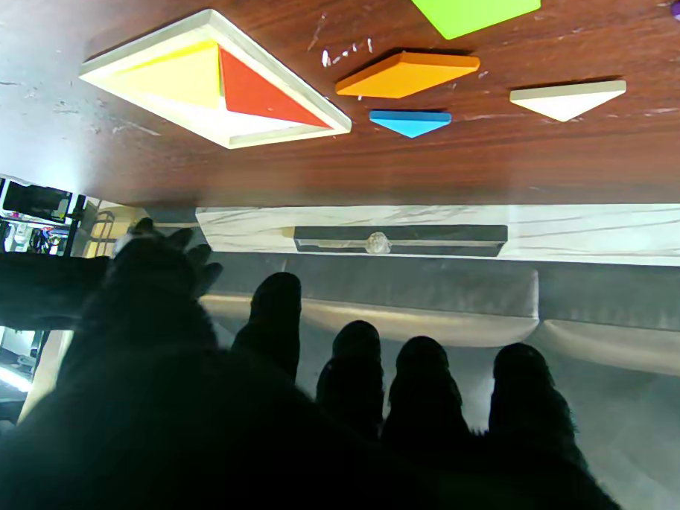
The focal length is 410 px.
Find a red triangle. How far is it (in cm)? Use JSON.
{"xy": [255, 97], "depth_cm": 30.1}
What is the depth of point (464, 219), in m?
0.605
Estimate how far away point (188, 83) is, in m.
0.291
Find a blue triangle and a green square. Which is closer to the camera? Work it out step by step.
Blue triangle: pixel (411, 123), depth: about 32.6 cm
Green square: pixel (464, 1), depth: about 19.1 cm
Depths: 19.1 < 32.6
Answer: green square
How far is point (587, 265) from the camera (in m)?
0.542
